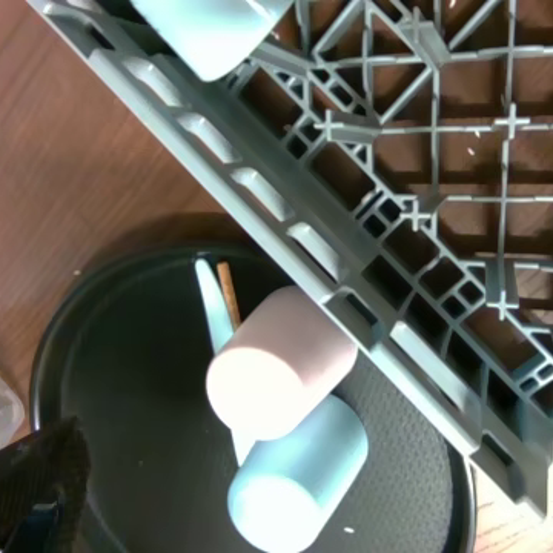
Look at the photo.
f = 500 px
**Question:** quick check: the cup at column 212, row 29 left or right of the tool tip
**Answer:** left

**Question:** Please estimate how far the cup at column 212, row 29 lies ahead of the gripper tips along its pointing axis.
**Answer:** approximately 0.156 m

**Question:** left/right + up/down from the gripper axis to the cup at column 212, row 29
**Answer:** 0.055 m to the left; 0.078 m up

